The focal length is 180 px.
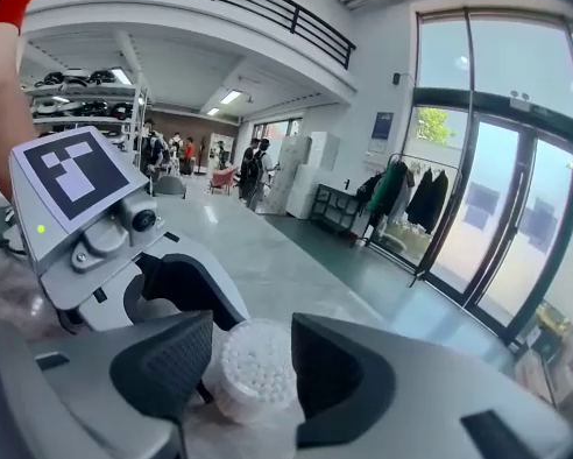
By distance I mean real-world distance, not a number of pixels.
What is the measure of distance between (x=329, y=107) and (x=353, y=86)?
0.72 metres

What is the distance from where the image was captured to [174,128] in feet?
15.08

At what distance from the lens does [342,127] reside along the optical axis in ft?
10.10

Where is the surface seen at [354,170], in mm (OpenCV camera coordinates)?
(1214, -1014, 2973)

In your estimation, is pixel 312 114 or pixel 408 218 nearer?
pixel 408 218

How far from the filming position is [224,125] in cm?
523.0

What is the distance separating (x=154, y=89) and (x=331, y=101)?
4.94 metres

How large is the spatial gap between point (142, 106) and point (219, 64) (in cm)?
178.3

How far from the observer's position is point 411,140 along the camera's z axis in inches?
95.46

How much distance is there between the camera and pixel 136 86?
1.23 meters

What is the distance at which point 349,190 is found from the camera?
3051 millimetres

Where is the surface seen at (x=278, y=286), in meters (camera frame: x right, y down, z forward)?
(-0.021, 0.177, 0.539)

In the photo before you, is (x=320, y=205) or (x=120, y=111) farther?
(x=320, y=205)

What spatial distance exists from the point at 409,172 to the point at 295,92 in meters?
3.06

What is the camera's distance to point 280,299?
0.49m

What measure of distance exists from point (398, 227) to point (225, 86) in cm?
444.9

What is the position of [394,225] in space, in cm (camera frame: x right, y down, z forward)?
(180.5, -5.7, 280.1)

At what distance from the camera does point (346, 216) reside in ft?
9.74

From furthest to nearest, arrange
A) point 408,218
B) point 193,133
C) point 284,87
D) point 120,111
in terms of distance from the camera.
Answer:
point 193,133, point 284,87, point 408,218, point 120,111

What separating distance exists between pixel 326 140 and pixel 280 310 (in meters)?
3.35

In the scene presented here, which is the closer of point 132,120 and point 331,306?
point 331,306

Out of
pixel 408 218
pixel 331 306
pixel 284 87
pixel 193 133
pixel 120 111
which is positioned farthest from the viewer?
pixel 193 133

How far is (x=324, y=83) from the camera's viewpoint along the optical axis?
7.968 ft
